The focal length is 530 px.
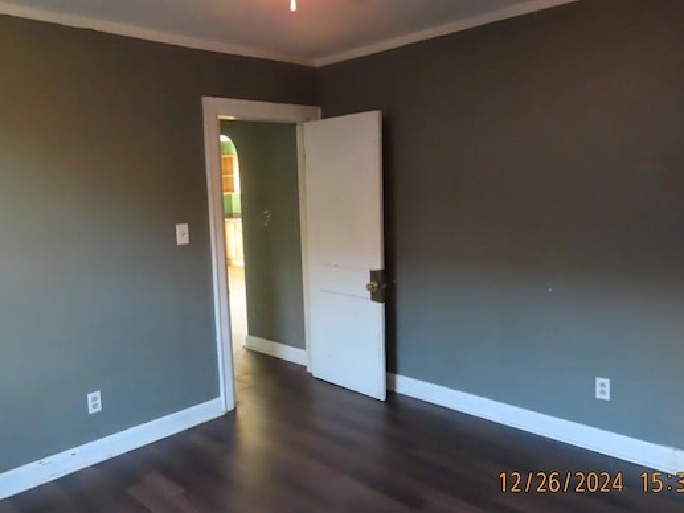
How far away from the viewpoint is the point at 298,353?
169 inches

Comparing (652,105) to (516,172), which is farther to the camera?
(516,172)

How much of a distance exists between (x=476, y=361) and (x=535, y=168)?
119 centimetres

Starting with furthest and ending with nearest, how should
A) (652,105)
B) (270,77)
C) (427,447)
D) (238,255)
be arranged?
1. (238,255)
2. (270,77)
3. (427,447)
4. (652,105)

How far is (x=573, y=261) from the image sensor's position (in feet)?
9.05

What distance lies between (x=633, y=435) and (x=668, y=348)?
49 centimetres

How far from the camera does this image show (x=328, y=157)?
359cm

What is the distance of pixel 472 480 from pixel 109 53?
9.24 feet

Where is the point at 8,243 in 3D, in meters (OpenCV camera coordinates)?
(-1.55, -0.06, 2.44)

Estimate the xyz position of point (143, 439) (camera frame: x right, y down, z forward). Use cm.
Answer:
(-112, 104, 300)

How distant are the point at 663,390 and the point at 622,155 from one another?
113 centimetres

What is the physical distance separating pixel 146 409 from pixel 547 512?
7.00 ft

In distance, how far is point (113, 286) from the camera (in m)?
2.82

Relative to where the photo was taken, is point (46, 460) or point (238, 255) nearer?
point (46, 460)

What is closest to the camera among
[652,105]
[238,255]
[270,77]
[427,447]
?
[652,105]

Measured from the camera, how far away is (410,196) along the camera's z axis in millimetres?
3410

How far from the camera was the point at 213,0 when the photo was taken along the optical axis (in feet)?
8.03

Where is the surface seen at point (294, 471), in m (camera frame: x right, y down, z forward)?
(-0.24, 1.09, 2.70)

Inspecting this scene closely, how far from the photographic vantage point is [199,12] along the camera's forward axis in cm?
261

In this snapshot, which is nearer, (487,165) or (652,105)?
(652,105)

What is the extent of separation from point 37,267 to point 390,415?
2135 millimetres

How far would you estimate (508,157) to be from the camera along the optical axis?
2940 millimetres

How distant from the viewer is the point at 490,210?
3.05 metres
